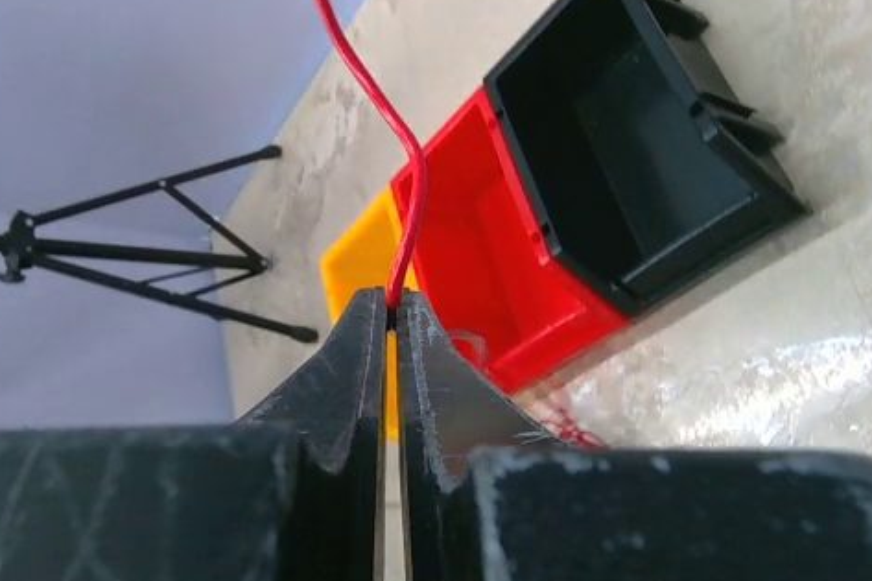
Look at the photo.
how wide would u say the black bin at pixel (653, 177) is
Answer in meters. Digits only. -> 0.127
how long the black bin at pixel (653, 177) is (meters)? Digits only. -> 0.180
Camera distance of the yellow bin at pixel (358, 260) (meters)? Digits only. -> 0.639
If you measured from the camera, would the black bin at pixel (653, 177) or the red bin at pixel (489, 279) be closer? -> black bin
